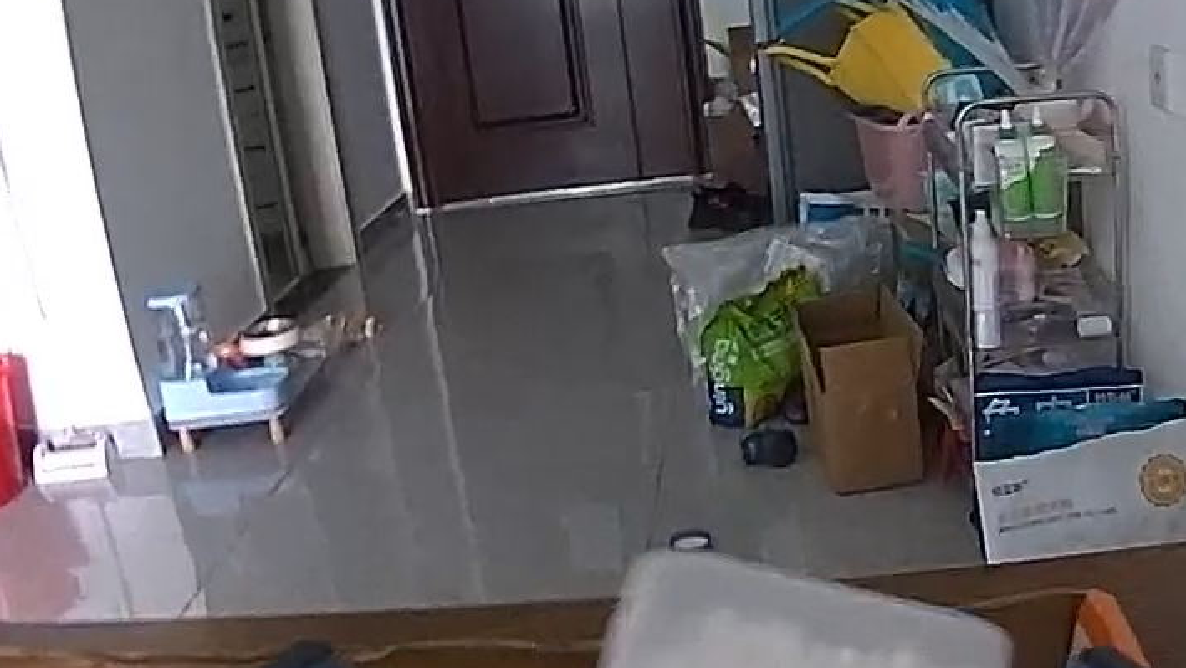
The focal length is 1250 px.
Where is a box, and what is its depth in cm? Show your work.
Location: (858, 349)
Endpoints: (807, 399), (919, 383)
Size in the image = √((919 - 807)² + (399 - 383)²) = 113 px
Actual size ≈ 19.4 cm
Distance from the camera = focal length · actual size / size in the image = 1250 · 19.4 / 113 = 214.6 cm
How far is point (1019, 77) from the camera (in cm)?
201.3
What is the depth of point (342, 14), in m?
4.081
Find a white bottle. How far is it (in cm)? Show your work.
Location: (979, 243)
Endpoints: (985, 213), (985, 350)
Size in the image = 350 - 213 = 137 px
Actual size ≈ 21.2 cm
Distance from the camera = focal length · actual size / size in the image = 1250 · 21.2 / 137 = 193.4 cm
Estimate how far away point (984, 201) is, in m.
1.808
